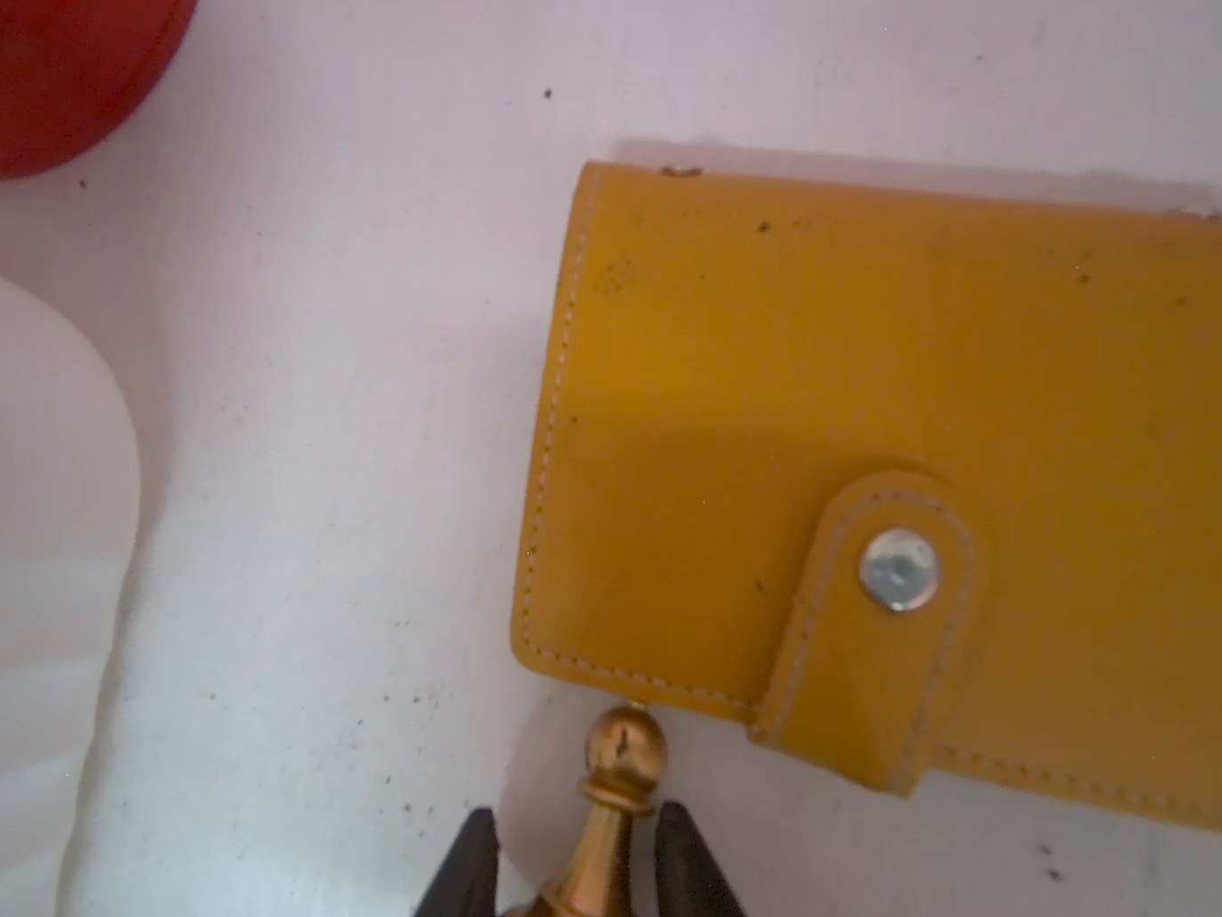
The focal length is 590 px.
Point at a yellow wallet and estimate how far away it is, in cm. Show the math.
Pixel: (943, 453)
Edge pixels: (906, 792), (972, 199)
Span in the image = sqrt((972 - 906)^2 + (792 - 199)^2) = 597 px
True span: about 7.7 cm
Depth = focal length * true span / span in the image = 590 * 7.7 / 597 = 7.6 cm
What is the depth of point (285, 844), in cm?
10.9
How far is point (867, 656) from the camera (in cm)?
7.9
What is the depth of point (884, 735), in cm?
7.8
